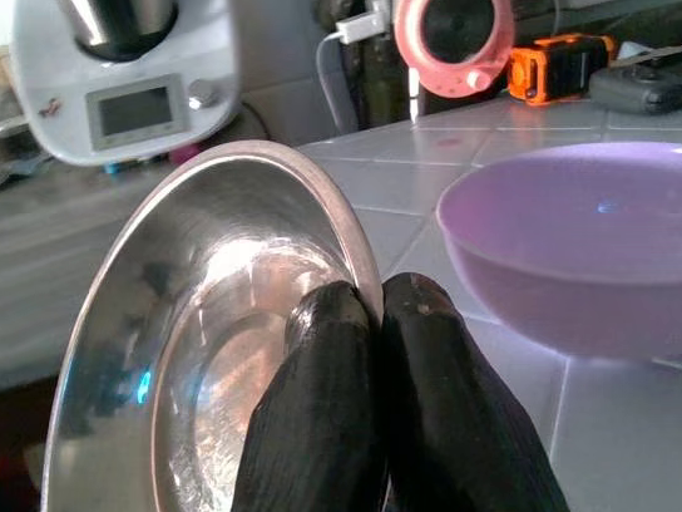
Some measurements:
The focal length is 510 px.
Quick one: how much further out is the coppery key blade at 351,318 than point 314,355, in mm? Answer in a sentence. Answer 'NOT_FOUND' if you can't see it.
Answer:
NOT_FOUND
Which is farther out, the shiny silver bowl at 216,349 or point 52,335? Answer in a sentence. Answer 'NOT_FOUND' if you can't see it.
Answer:
Point 52,335, it's more distant.
